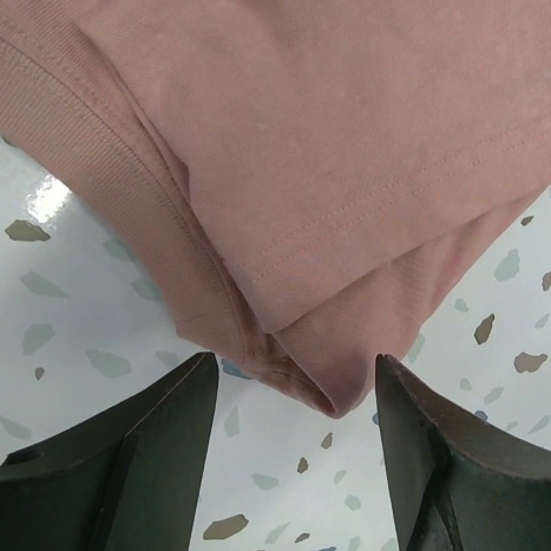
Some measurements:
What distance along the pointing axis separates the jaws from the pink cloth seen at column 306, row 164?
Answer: About 5.0 cm.
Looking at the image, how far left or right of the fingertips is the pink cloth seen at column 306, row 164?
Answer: 0.4 cm to the right.
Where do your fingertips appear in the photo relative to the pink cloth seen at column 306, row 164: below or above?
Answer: Below.
